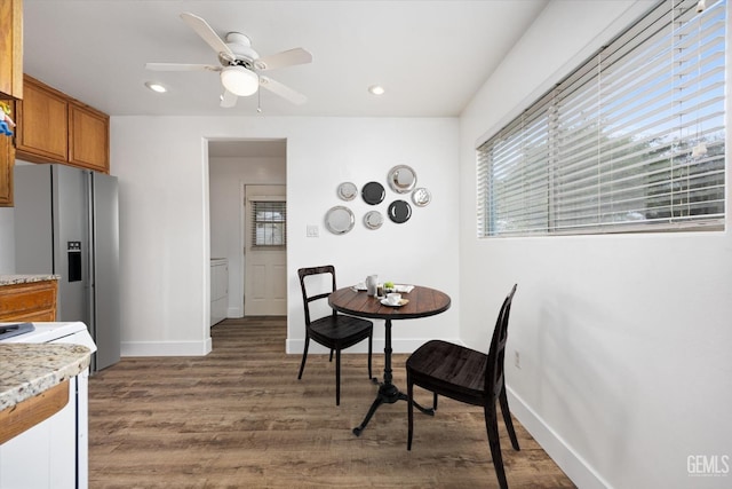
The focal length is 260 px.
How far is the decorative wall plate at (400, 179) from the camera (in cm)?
277.5
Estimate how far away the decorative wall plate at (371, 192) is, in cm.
277.3
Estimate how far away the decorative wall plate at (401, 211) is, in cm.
278.5
